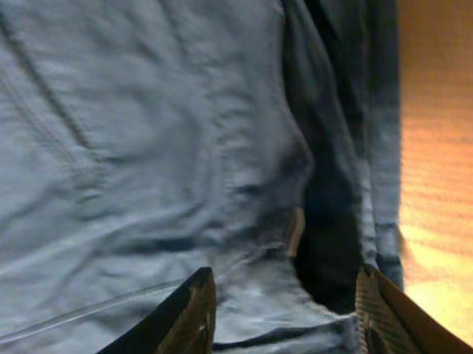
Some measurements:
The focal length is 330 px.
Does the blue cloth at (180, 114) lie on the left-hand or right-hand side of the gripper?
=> My answer: left.
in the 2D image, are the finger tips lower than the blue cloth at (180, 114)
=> Yes.
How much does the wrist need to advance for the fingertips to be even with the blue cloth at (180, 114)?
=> That'd be 9.3 cm.
